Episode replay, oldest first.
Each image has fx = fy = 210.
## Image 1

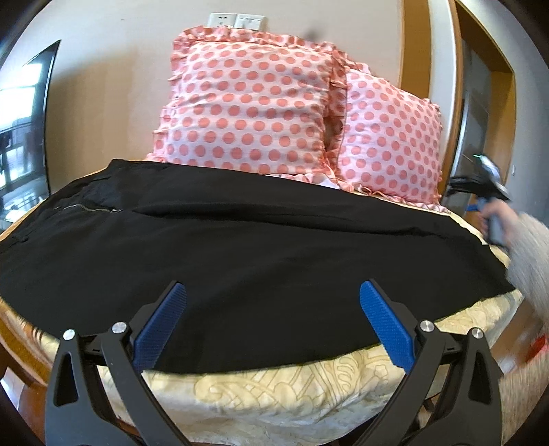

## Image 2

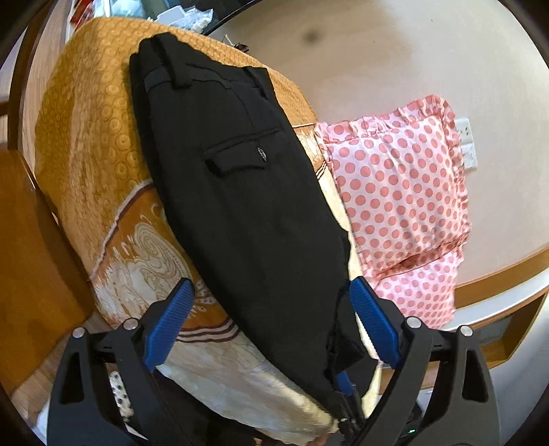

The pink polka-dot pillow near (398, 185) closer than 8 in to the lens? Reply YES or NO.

NO

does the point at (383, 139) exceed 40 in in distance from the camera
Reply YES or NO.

NO

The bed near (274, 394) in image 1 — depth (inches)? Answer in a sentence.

The camera sees the bed near (274, 394) in image 1 at a depth of 4 in.

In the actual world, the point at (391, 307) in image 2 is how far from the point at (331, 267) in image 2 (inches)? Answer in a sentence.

distance from the point at (391, 307) in image 2 to the point at (331, 267) in image 2 is roughly 8 in

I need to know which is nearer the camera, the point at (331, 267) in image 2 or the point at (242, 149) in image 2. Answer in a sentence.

Between the point at (242, 149) in image 2 and the point at (331, 267) in image 2, the nearer to the camera turns out to be the point at (242, 149) in image 2.

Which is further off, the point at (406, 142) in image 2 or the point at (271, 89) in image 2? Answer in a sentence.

Out of the point at (406, 142) in image 2 and the point at (271, 89) in image 2, the one further from the camera is the point at (406, 142) in image 2.

